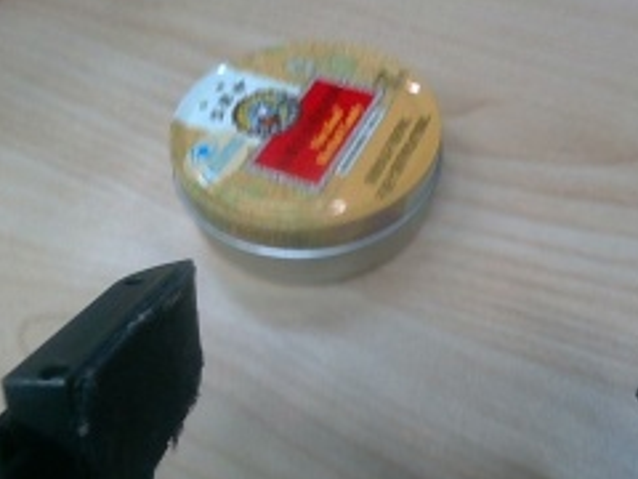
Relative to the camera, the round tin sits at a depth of 6 inches.
